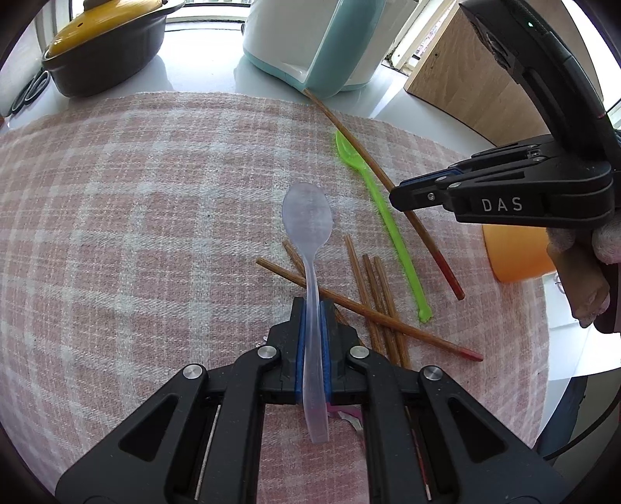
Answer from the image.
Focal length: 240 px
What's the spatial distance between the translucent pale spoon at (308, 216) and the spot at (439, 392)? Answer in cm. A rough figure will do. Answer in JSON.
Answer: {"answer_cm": 13}
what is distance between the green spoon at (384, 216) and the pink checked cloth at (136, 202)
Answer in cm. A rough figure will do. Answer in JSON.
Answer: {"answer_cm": 18}
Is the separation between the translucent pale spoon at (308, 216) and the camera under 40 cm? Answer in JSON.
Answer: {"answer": true}
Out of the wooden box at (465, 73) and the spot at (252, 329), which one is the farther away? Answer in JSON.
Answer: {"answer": "wooden box at (465, 73)"}
